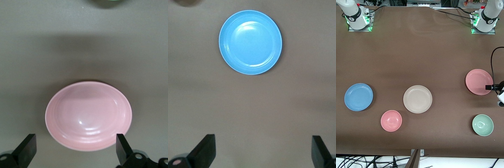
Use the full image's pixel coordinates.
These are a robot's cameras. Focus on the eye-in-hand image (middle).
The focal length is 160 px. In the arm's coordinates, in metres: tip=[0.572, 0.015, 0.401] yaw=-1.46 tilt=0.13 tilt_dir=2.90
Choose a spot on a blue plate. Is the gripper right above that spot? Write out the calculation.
Blue plate: at (250, 41)
Spot straight below the gripper: (276, 69)
Error right in the picture ≈ -0.084 m
Error up in the picture ≈ 0.091 m
Picture right, in the arm's axes = (cos(yaw), sin(yaw)) = (cos(-1.46), sin(-1.46)) = (0.111, -0.994)
Picture up, in the arm's axes = (-sin(yaw), cos(yaw)) = (0.994, 0.111)
Move = error right × picture right + error up × picture up = -0.084 × (0.111, -0.994) + 0.091 × (0.994, 0.111) = (0.081, 0.094) m
Goal = tip + move = (0.572, 0.015) + (0.081, 0.094) = (0.653, 0.109) m
Length of the move = √(0.081² + 0.094²) = 0.124 m
Lined up (within 0.02 m)? 0.124 ≥ 0.02, so no
